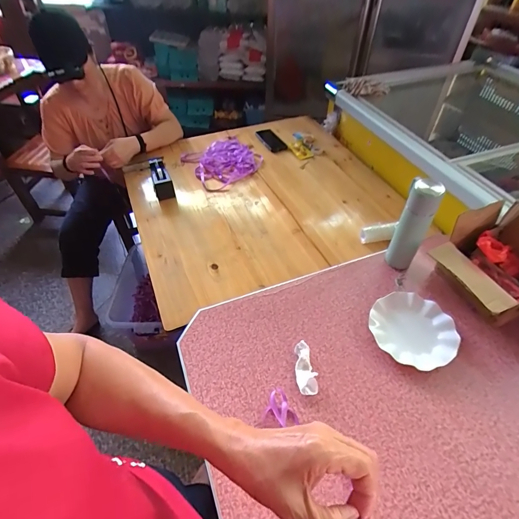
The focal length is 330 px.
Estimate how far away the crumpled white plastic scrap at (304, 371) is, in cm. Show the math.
Edge pixels: (302, 340), (309, 395)
Actual span ≈ 11.7 cm
Span in the image = √((309 - 302)² + (395 - 340)²) = 55 px
Distance from the camera = focal length · actual span / span in the image = 330 · 11.7 / 55 = 70.2 cm
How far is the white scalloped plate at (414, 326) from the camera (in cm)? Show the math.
Edge pixels: (370, 330), (457, 331)
Actual span ≈ 19.5 cm
Span in the image = √((457 - 370)² + (331 - 330)²) = 87 px
Distance from the camera = focal length · actual span / span in the image = 330 · 19.5 / 87 = 74.0 cm
